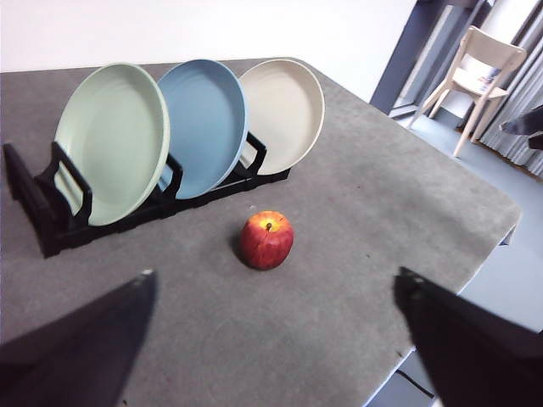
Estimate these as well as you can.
Depth-wise, along the approach, the rack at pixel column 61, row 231 lies in front of the fingers by 12.0 in.
Laterally, the red apple lies away from the gripper tips by 0.5 in to the left.
In the left-right direction, the rack is displaced from the claw by 10.1 in to the left.
The remaining forward travel before the fingers are even with the red apple is 13.4 in.
